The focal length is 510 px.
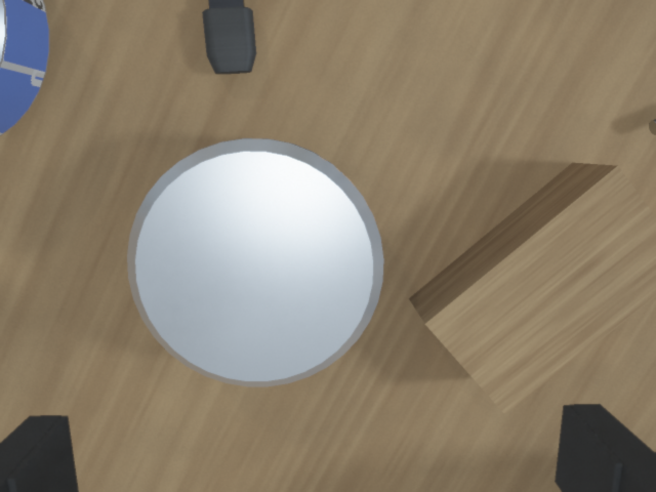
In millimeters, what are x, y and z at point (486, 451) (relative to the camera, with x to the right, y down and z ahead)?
(69, 89, 220)

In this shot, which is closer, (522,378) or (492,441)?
(522,378)

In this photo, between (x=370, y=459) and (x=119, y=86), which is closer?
(x=119, y=86)

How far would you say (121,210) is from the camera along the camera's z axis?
19.4cm

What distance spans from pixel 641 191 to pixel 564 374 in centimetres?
8.1

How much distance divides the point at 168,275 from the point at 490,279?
0.108m

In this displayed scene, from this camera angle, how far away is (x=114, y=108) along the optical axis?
18.6cm

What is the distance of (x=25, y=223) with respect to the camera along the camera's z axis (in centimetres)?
19.3

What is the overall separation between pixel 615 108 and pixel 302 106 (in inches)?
4.69

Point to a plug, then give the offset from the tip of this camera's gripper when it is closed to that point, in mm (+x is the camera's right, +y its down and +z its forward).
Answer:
(230, 36), offset (-32, -115, 68)

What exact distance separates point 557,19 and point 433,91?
52 millimetres

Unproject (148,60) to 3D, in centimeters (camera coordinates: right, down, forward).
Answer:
(-6.5, -6.7, 18.3)

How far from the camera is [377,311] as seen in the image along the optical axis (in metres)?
0.206

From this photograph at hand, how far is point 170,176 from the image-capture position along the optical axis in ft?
0.522

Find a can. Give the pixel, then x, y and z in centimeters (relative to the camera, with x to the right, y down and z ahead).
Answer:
(255,262), at (-2.3, 0.5, 16.4)

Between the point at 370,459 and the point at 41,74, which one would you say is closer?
the point at 41,74

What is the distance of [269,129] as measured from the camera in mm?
190

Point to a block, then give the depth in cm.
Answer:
(545,282), 17.5 cm

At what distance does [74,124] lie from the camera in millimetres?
187

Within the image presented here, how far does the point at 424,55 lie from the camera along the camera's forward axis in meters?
0.187
